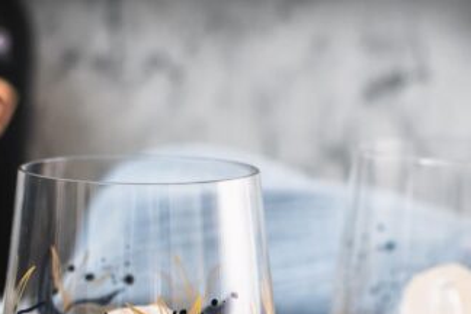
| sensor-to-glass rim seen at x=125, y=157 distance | 68 cm. |
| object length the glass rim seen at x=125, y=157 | 8 cm. |
